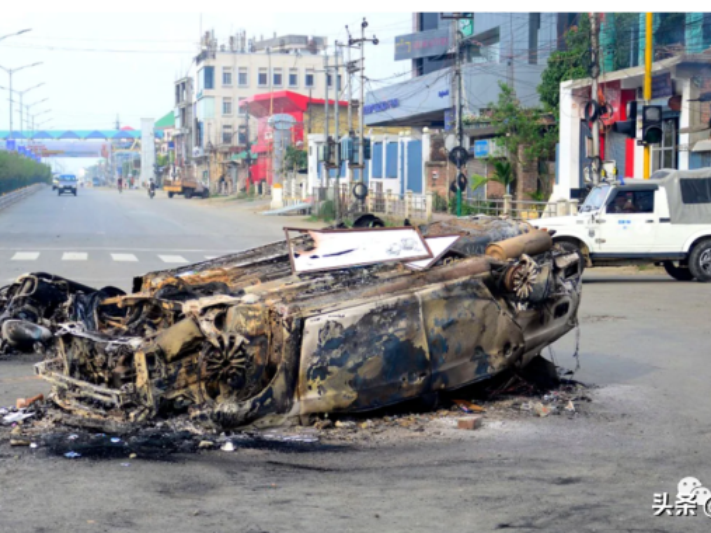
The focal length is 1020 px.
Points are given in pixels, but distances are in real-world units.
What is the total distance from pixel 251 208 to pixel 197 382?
2242 inches

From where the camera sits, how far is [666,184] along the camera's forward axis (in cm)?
1790

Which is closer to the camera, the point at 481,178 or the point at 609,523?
the point at 609,523

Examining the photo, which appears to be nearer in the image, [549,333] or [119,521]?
[119,521]

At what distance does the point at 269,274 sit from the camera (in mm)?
8494

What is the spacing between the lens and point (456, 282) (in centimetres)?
753

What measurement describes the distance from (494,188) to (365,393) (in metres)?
35.8

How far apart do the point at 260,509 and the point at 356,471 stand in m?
0.96

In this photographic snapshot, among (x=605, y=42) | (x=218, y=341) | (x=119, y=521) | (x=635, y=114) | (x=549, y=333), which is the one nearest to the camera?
(x=119, y=521)

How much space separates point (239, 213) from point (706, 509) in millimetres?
49313

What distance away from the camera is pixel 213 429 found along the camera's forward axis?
6850 mm

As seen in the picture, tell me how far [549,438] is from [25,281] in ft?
19.1

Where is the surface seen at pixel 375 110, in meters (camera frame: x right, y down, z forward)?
(1.05, -8.39, 54.97)

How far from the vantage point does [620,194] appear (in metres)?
17.9

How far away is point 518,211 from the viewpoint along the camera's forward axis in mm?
27382

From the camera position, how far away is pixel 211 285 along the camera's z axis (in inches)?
308

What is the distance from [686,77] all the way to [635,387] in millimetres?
19734

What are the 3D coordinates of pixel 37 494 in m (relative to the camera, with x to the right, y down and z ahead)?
(-1.72, 1.23, 5.52)

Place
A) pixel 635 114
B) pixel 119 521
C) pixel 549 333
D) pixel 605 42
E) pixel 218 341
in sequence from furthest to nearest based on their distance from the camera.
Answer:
1. pixel 605 42
2. pixel 635 114
3. pixel 549 333
4. pixel 218 341
5. pixel 119 521

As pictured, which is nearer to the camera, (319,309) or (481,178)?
(319,309)

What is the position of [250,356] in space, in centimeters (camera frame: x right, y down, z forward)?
(-70, 60, 681)

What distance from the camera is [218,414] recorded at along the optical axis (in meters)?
6.78

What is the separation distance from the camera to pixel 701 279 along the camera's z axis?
18.0 m
